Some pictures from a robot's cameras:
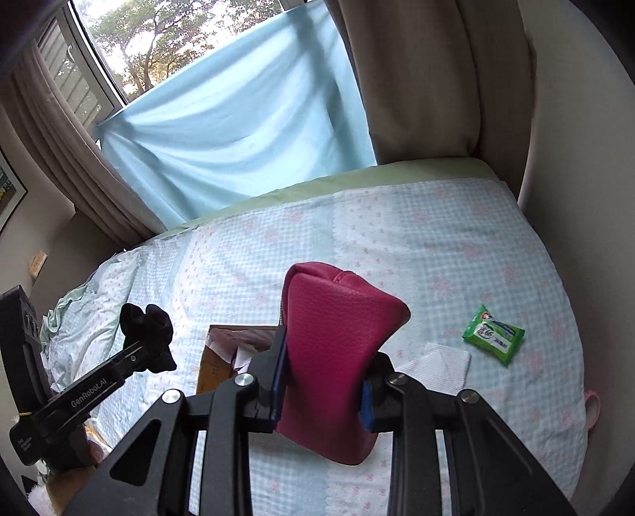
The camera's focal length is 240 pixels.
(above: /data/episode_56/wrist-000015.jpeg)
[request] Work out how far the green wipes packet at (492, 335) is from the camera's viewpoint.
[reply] 13.2 in.
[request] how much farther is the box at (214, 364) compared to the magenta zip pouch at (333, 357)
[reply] 14.6 in.
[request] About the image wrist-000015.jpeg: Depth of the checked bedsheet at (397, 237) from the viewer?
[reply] 21.7 in.
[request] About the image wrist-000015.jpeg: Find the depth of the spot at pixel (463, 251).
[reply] 18.4 in.
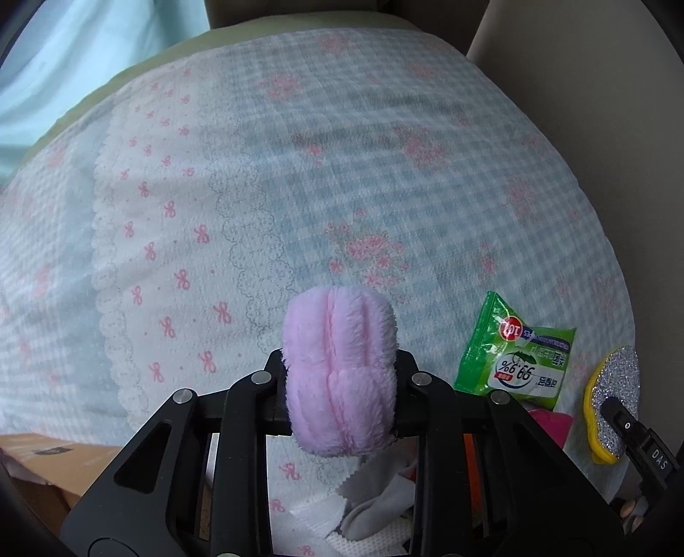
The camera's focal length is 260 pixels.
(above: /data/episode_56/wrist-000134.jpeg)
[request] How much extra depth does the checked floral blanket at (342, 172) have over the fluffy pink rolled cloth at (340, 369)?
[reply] 4.9 in.
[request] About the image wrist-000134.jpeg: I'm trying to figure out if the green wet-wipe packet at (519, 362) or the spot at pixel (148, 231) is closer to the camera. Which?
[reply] The green wet-wipe packet at (519, 362).
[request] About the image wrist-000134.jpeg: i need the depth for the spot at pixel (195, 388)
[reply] 5.7 in.
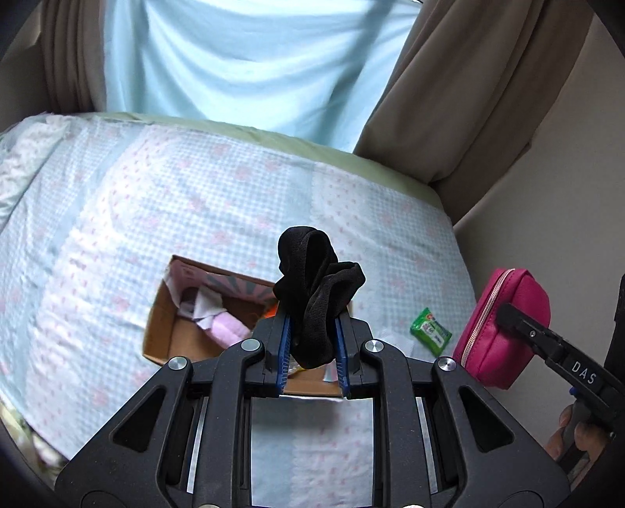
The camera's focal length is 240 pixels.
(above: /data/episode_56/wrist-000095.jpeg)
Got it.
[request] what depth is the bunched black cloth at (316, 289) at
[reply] 3.7 in.
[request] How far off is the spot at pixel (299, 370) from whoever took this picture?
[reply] 15.4 in.
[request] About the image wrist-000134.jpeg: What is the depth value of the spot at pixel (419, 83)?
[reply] 9.5 in.
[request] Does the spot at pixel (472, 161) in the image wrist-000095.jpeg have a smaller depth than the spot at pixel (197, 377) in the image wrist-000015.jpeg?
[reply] No.
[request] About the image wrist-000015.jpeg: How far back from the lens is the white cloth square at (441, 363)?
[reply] 14.5 in.
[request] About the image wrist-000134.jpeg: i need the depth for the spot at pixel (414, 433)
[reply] 2.5 in.
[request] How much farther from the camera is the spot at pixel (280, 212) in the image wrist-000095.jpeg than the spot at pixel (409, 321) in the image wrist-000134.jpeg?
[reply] 15.9 in.
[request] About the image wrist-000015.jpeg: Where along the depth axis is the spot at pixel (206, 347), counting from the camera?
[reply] 17.9 in.
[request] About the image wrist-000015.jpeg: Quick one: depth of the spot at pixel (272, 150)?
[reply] 36.3 in.
